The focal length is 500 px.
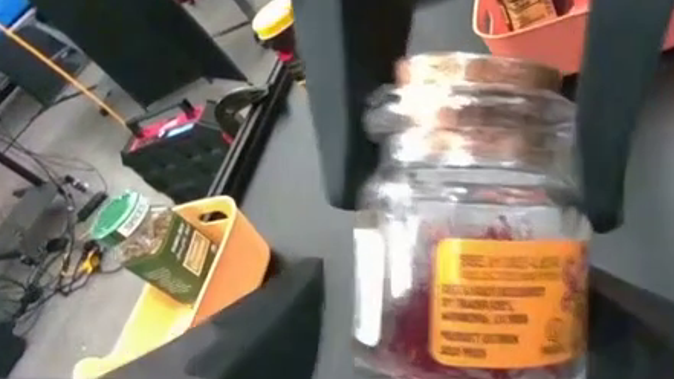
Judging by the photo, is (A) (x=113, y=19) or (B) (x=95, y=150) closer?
(A) (x=113, y=19)

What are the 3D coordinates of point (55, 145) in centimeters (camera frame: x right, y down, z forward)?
(-216.5, -33.9, 410.9)

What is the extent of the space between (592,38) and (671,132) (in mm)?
275

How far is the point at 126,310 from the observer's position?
2.129m

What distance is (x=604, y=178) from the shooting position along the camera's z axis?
0.071 metres

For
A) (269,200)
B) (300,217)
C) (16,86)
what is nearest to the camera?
(300,217)

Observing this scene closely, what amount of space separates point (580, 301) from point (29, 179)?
3.760 m

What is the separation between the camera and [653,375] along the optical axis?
6.7cm

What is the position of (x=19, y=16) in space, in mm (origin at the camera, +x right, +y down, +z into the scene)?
(-1946, -1072, 3291)

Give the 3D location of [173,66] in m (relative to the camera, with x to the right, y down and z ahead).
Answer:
(-0.950, -0.725, 3.042)

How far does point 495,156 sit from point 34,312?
2973 millimetres

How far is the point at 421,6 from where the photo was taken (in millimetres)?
553

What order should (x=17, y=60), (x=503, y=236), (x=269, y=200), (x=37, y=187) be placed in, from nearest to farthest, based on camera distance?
(x=503, y=236), (x=269, y=200), (x=37, y=187), (x=17, y=60)

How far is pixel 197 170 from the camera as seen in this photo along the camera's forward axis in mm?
2099

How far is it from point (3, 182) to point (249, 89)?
3865mm

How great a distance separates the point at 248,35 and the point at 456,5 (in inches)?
118.21

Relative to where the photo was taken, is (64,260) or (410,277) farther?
(64,260)

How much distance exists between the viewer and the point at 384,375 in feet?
0.258

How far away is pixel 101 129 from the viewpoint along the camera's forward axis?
3775 millimetres

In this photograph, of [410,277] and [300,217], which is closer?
[410,277]

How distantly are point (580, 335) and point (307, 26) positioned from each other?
7.2cm

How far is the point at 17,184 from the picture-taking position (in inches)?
142.04

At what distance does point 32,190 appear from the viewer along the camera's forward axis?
131.39 inches
